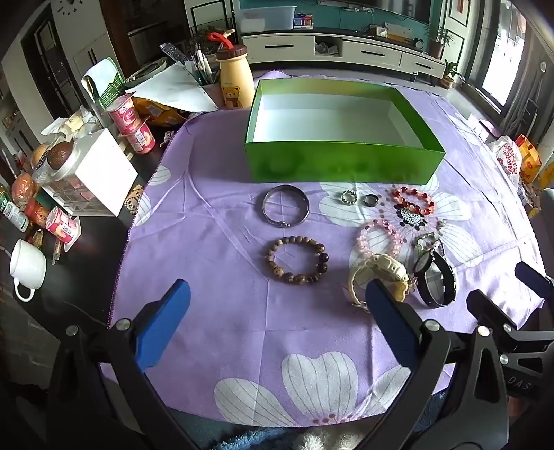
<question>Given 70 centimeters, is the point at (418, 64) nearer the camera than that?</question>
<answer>no</answer>
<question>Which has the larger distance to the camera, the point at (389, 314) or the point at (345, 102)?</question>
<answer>point at (345, 102)</answer>
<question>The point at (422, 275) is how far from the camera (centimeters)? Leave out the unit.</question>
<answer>19.2</answer>
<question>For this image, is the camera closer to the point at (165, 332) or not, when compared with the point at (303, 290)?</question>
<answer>yes</answer>
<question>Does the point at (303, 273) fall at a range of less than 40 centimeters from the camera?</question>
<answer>yes</answer>
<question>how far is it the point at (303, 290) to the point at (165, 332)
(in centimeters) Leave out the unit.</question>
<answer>16.5</answer>
